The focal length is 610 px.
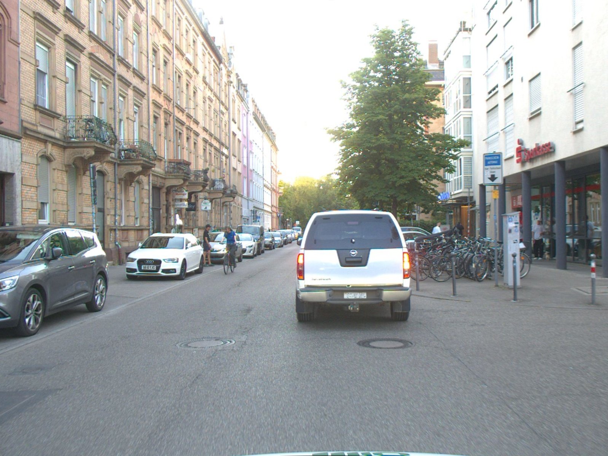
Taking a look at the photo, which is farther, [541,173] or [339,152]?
[339,152]

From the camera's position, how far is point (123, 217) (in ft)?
95.3

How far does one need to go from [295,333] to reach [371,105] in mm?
28440

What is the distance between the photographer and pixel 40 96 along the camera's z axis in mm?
21234

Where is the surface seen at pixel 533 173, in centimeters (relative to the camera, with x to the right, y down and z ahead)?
(873, -196, 2304)

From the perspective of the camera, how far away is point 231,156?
6004cm

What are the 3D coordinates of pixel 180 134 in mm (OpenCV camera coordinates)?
(-8001, -5790, 40209)

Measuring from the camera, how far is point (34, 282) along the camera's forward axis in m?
9.58

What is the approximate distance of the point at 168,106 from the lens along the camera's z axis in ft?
120

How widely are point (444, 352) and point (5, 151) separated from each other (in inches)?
589

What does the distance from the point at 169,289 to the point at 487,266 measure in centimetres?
870

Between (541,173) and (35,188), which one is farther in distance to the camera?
(541,173)

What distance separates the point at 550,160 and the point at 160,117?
22586mm

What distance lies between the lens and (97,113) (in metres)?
25.6

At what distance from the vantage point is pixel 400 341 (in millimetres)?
8416

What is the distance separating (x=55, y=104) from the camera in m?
21.4

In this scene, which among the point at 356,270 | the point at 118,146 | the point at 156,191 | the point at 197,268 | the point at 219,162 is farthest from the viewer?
the point at 219,162

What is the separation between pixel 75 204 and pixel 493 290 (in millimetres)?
15985

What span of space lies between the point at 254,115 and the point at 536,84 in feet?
195

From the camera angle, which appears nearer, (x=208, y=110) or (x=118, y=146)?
(x=118, y=146)

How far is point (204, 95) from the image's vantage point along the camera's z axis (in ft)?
155

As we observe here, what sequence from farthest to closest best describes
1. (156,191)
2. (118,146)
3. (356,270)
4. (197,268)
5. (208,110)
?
(208,110) → (156,191) → (118,146) → (197,268) → (356,270)

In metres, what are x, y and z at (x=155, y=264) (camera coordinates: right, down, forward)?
(-4.64, 1.08, 19.39)
